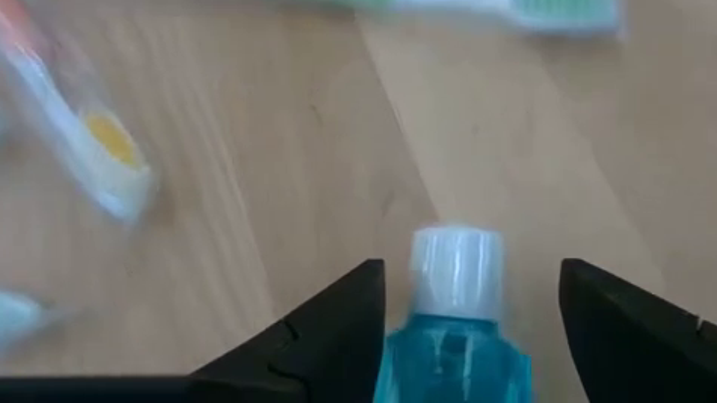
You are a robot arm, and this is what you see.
To center the toothbrush @ x=554, y=0 on the tool axis, the gripper moves 2.5 centimeters right and 5.9 centimeters up.
Projected onto the approach axis, the distance from the fingertips to the toothbrush @ x=554, y=0 comes to 5.0 centimeters.
Expressed in the hand's own frame, the displacement to the bottle @ x=450, y=402 is 0.6 centimeters left, 1.5 centimeters down and 2.1 centimeters back.
The alignment correction needed for the white cap @ x=458, y=251 in the gripper's frame is 0.3 centimeters left and 0.6 centimeters up.
